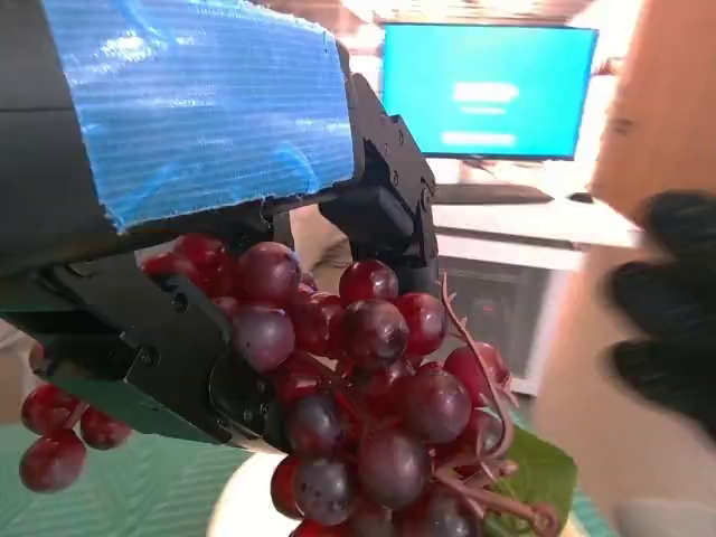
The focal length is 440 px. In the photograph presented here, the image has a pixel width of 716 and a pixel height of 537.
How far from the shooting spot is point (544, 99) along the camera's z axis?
1341 millimetres

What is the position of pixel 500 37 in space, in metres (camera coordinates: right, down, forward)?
(0.426, -0.692, 1.287)

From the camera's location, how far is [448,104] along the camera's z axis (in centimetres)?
136.1

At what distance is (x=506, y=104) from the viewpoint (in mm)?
1354

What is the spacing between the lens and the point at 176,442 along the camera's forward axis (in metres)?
0.41

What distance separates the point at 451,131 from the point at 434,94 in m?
0.12

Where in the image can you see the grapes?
(364, 425)

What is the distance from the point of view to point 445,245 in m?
1.31

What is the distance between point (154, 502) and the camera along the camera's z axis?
1.152 feet

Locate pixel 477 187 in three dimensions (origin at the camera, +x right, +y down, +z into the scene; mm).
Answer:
(410, -285, 1489)

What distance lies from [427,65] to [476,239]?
550mm

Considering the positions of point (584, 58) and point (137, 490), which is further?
point (584, 58)

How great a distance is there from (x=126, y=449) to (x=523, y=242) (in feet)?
3.77

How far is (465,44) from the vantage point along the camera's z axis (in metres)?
1.30

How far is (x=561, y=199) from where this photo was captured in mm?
1475
